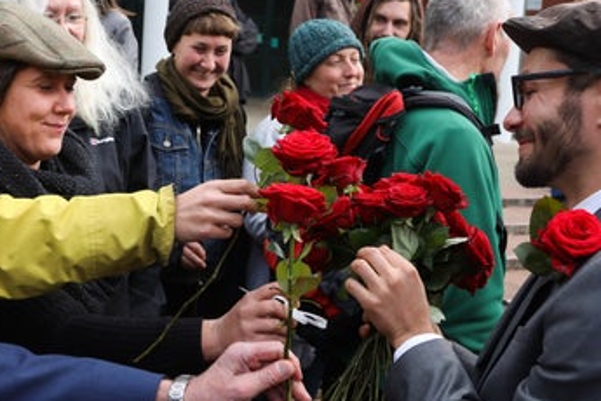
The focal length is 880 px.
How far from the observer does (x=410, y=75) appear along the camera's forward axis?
9.36 ft

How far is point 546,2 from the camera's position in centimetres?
1737

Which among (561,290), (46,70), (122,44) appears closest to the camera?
(561,290)

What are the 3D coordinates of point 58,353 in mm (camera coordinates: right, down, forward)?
(-565, 355, 2020)

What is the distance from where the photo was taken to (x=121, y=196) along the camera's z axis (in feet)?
6.34

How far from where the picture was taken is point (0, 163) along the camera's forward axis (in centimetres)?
209

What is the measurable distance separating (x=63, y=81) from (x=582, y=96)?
125 cm

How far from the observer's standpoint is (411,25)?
4501mm

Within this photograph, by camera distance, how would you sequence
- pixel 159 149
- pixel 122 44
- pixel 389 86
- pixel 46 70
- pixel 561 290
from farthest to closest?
pixel 122 44 → pixel 159 149 → pixel 389 86 → pixel 46 70 → pixel 561 290

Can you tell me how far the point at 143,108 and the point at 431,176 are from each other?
6.91ft

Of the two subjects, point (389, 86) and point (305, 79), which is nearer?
point (389, 86)

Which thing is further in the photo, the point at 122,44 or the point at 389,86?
the point at 122,44

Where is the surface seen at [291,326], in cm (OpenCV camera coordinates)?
(-2, 27, 189)

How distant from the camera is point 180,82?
12.8ft

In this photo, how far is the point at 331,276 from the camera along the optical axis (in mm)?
2157

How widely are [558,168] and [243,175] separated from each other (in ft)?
7.90

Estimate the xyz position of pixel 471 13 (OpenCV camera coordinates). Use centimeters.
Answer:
(59, -65, 308)

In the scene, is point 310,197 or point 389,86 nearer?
point 310,197

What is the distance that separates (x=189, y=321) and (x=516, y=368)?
31.2 inches

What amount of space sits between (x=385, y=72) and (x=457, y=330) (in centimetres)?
85

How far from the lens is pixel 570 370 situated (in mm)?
1592

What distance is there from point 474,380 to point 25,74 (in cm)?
131

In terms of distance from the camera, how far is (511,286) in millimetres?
7276
